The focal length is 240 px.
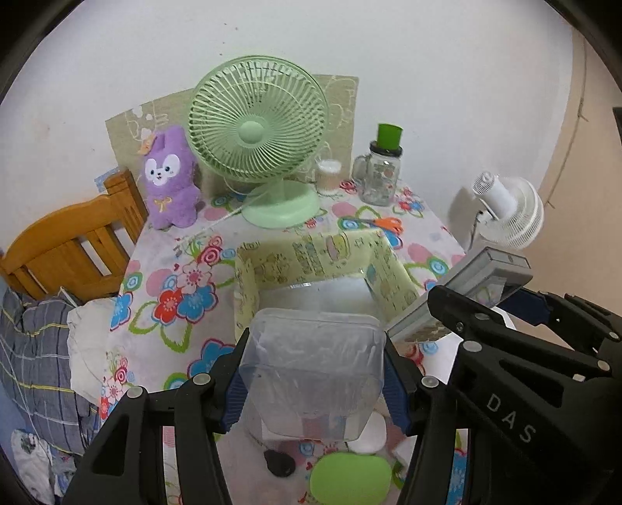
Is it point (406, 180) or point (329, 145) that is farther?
point (406, 180)

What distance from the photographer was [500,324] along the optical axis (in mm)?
78

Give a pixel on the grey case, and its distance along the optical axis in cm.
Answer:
(474,279), 10.1 cm

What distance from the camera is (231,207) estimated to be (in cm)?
51.4

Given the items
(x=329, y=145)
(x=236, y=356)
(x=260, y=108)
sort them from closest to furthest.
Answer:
(x=236, y=356) → (x=260, y=108) → (x=329, y=145)

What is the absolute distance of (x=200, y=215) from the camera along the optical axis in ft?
1.631

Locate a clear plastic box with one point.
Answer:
(311, 369)

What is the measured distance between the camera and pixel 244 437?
0.735 feet

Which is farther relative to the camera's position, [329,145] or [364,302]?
[329,145]

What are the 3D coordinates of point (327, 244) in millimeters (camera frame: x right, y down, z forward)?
(18, -36, 313)

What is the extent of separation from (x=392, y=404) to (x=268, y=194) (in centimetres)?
46.6

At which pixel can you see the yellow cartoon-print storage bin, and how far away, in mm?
[319, 256], 325 mm

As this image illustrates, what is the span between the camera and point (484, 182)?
0.559 meters

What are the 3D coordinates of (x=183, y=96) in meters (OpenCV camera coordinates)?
(-0.275, -0.369, 0.344)

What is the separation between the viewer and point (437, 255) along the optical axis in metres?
0.424

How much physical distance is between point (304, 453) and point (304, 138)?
0.409 m

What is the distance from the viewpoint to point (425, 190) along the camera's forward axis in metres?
0.701

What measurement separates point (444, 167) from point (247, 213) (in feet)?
2.055

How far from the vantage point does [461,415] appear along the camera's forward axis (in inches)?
2.19

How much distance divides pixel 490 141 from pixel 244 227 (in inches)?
33.52
